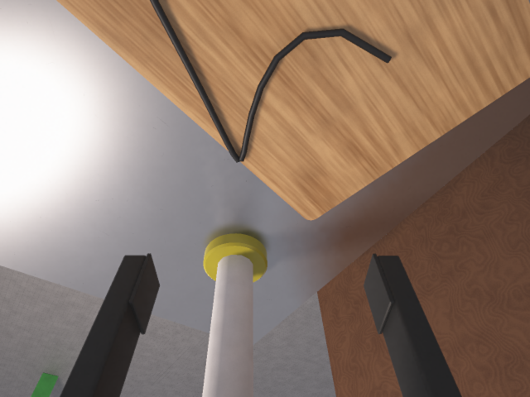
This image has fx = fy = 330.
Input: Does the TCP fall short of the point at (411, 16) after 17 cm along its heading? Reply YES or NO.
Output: YES
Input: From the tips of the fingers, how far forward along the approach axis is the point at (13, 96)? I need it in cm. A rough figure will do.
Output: roughly 25 cm
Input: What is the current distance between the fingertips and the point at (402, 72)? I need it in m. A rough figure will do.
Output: roughly 0.29 m
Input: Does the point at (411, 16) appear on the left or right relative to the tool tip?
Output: right
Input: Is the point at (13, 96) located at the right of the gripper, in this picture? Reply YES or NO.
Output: NO
